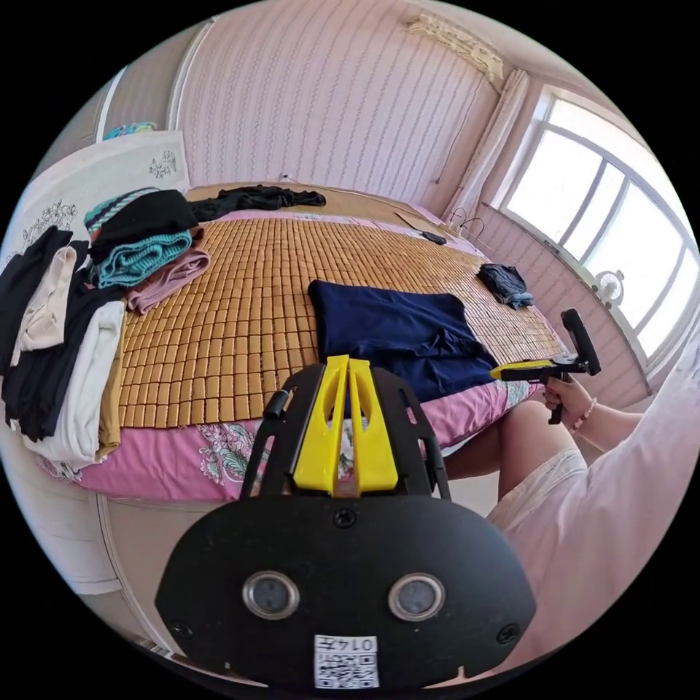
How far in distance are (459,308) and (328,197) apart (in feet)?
4.200

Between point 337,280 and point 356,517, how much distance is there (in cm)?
58.7

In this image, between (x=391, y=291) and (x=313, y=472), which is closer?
(x=313, y=472)

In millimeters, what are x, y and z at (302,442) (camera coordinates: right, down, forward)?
(-18, 32, 72)

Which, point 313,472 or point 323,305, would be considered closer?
point 313,472

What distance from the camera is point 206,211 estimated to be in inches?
26.02

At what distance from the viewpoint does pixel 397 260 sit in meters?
0.756

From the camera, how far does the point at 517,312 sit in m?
0.827

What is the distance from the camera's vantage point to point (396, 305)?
52.4 cm

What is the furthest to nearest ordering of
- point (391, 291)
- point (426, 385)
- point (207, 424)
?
point (391, 291), point (426, 385), point (207, 424)

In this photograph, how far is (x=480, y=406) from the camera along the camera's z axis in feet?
1.412

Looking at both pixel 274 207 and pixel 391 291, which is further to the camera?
pixel 274 207

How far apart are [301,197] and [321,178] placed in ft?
2.652

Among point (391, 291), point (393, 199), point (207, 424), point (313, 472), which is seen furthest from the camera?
point (393, 199)

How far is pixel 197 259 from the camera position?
0.436 m

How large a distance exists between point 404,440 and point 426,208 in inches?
105.56

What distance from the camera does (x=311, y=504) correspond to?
0.159ft

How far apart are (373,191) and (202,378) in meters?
2.237

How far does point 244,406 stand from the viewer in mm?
300

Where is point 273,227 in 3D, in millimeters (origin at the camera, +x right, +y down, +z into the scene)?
(-323, -531, 711)

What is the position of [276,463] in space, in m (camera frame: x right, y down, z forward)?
(-0.026, 0.037, 0.063)

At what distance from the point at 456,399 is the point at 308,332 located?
1.160 feet

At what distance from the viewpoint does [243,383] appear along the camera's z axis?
12.70 inches
